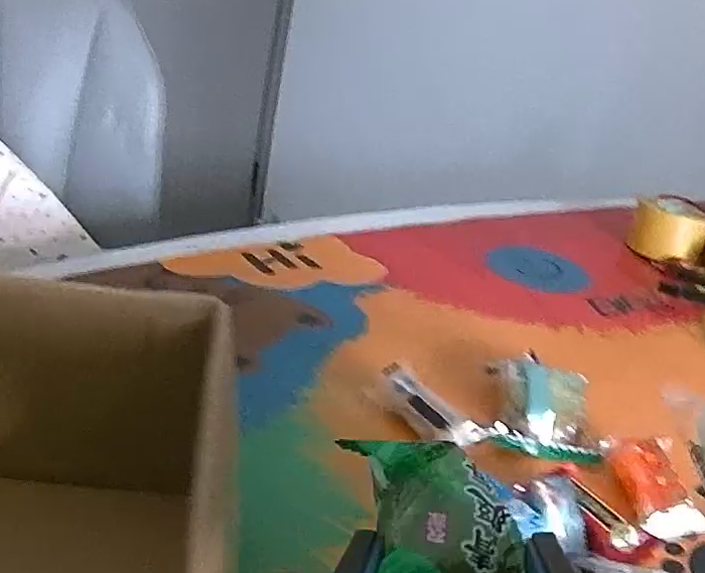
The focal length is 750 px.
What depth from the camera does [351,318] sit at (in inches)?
20.66

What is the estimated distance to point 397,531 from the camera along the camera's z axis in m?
0.145

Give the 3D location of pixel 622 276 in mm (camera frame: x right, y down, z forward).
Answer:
(253, -13, 677)

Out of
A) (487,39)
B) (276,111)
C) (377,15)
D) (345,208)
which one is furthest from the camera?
(276,111)

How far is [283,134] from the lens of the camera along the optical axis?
2.243 meters

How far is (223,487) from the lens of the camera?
23.1 centimetres

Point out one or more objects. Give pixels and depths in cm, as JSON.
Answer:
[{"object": "tape roll", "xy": [669, 230], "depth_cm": 72.0}, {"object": "green snack packet", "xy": [455, 545], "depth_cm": 14.1}, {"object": "grey chair", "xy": [2, 101], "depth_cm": 101.6}, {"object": "colourful table mat", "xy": [566, 342], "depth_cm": 53.9}, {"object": "open cardboard box", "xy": [42, 383], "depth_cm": 29.9}]

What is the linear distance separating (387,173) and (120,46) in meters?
0.909

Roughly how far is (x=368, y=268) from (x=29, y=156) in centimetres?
69.6

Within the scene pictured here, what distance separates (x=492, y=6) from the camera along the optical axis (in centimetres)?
147.4

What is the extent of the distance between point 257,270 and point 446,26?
1.205 meters

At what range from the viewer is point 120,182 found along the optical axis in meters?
1.075

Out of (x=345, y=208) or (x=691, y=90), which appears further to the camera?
(x=345, y=208)

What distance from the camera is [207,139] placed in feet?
7.273

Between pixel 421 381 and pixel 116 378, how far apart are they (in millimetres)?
216

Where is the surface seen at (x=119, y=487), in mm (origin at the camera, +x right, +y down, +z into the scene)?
(-109, 89, 324)

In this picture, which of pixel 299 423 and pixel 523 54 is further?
pixel 523 54

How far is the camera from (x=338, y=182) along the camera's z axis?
202.3cm
